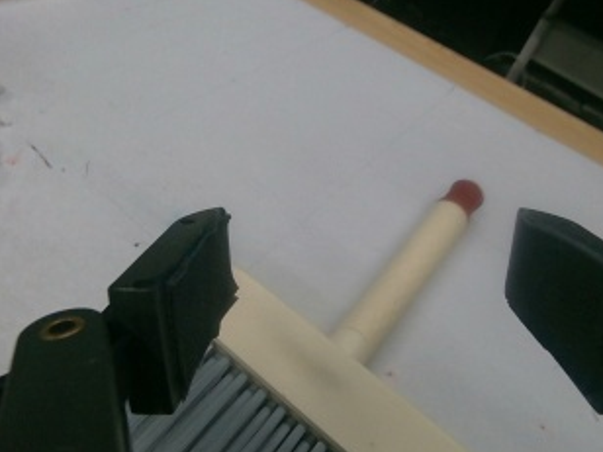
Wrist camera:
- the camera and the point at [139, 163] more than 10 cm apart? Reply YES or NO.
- YES
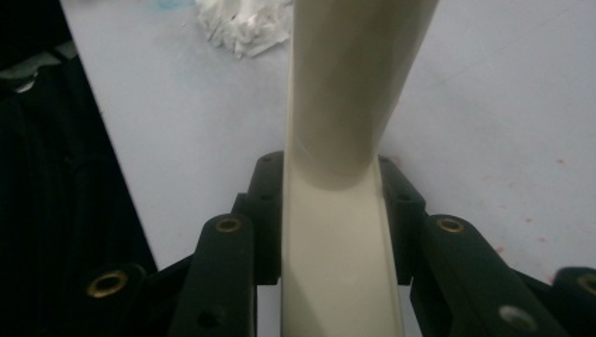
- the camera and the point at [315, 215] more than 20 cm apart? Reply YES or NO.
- NO
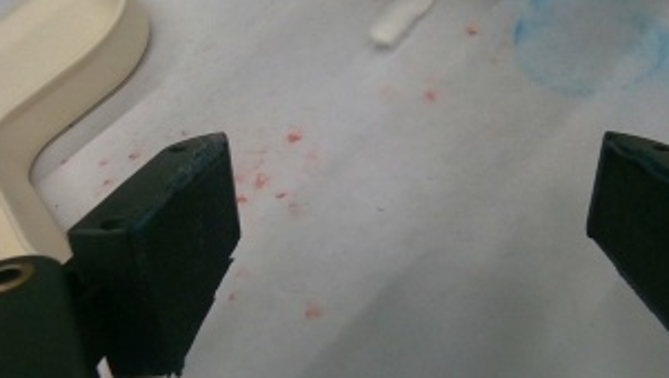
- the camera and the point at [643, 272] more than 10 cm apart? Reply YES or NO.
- NO
